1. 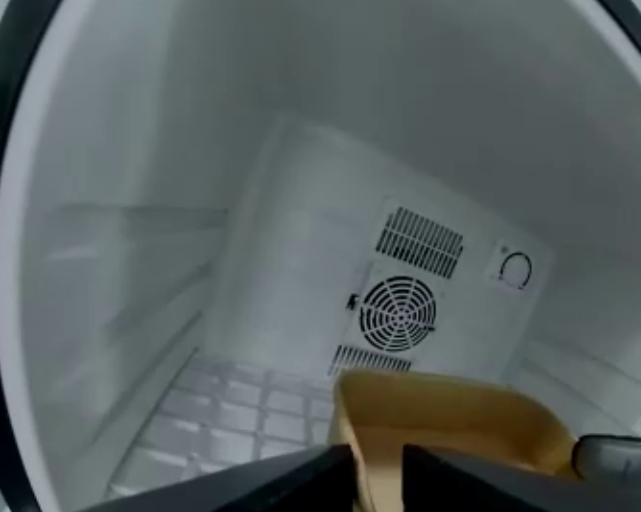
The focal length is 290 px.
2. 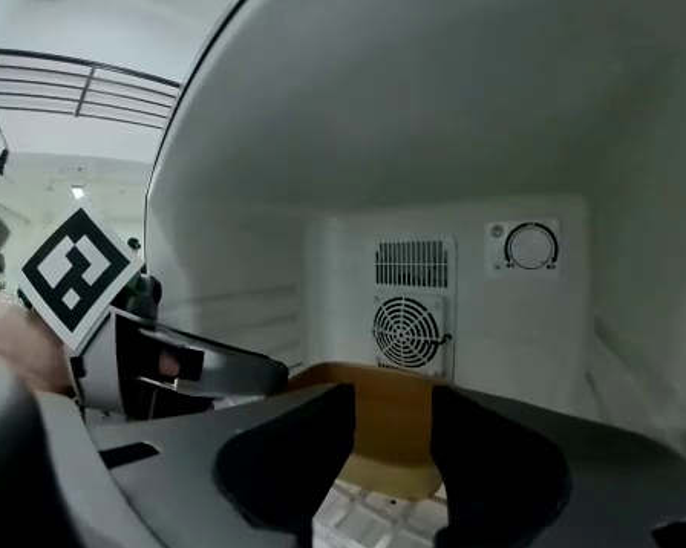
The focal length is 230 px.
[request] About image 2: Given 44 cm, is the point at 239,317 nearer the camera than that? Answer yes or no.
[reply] yes
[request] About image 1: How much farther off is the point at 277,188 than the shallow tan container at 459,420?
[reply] roughly 11.8 cm
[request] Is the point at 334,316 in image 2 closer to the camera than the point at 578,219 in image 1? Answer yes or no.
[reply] no
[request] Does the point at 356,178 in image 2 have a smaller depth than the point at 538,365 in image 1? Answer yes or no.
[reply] yes
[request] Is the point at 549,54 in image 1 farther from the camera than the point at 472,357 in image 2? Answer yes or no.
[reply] no
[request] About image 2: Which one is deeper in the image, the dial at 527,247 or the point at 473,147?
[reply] the dial at 527,247
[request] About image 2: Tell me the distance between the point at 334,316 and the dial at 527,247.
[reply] roughly 25.2 cm
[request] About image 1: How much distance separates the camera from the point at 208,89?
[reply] roughly 11.1 cm
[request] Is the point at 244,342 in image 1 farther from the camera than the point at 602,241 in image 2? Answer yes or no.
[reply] yes
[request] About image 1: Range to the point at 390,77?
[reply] roughly 15.0 cm
